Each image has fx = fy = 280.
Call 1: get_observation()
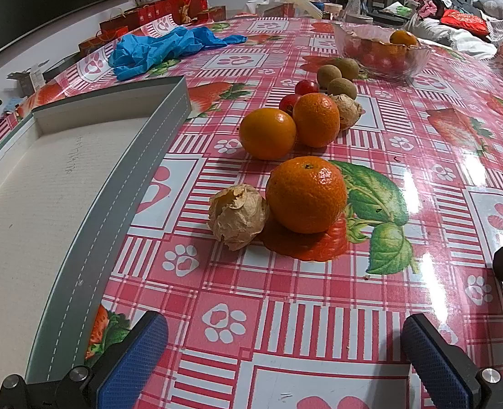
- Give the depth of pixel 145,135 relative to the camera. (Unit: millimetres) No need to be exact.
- 163 millimetres
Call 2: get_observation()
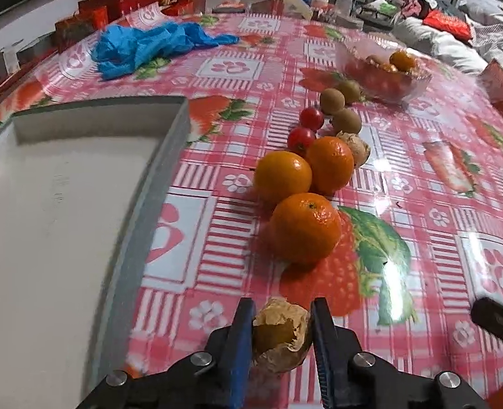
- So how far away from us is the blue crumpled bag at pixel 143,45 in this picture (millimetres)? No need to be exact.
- 317 millimetres
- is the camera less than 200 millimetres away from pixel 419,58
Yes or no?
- no
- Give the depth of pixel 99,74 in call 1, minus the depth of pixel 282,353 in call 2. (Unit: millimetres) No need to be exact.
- 277 millimetres
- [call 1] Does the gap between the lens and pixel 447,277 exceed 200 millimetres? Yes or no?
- no
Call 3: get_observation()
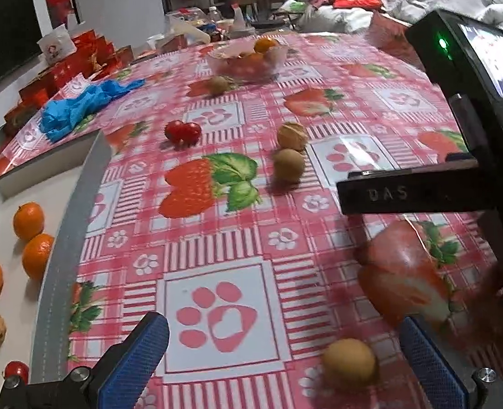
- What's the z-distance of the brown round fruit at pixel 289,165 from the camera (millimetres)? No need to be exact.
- 212 millimetres
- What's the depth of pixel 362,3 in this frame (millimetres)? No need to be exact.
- 1774 millimetres
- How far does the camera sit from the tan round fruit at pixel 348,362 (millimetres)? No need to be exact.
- 103 millimetres
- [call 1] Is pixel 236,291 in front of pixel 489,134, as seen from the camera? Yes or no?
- yes
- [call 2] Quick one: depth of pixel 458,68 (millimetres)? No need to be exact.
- 1100 millimetres
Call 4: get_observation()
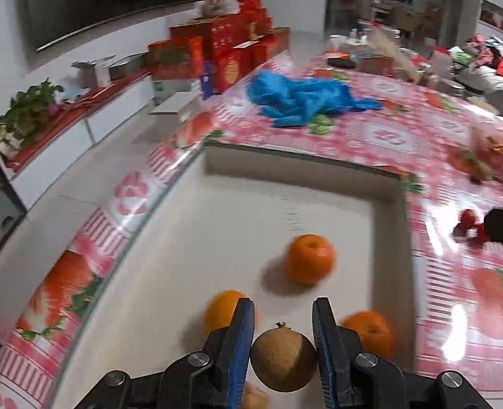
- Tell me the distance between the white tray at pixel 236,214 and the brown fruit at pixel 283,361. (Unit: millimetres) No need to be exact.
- 179 millimetres
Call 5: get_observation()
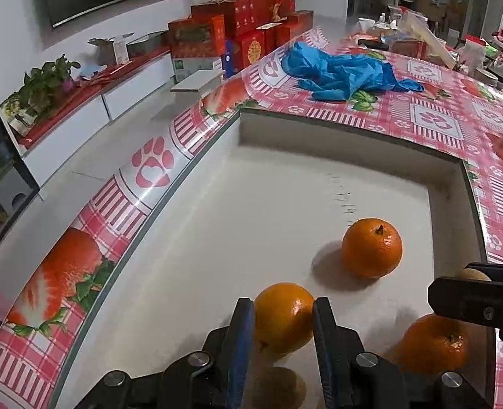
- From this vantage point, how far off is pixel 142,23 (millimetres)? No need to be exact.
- 1619 millimetres
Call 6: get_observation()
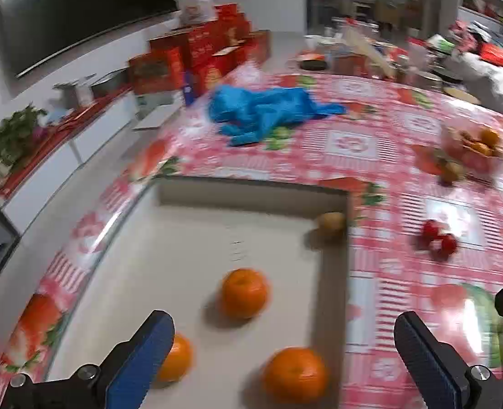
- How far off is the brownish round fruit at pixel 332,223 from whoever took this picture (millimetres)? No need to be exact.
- 243 millimetres
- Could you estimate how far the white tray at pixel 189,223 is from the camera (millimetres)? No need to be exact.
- 283 millimetres
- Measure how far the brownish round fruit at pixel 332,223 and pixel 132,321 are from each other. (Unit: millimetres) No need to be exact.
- 194 millimetres
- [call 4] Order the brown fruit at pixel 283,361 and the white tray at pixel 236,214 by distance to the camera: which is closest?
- the brown fruit
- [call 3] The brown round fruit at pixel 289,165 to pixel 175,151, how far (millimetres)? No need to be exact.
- 133 millimetres
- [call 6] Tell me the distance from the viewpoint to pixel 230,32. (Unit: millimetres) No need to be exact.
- 2266 millimetres
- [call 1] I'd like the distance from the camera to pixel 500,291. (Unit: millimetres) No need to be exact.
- 102 millimetres
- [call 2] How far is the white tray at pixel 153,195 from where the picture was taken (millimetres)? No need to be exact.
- 152 millimetres
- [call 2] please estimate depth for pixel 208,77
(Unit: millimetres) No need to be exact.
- 301 millimetres
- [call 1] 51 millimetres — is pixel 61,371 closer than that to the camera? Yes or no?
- no
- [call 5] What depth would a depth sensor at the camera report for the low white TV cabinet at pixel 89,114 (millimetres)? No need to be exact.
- 1262 millimetres
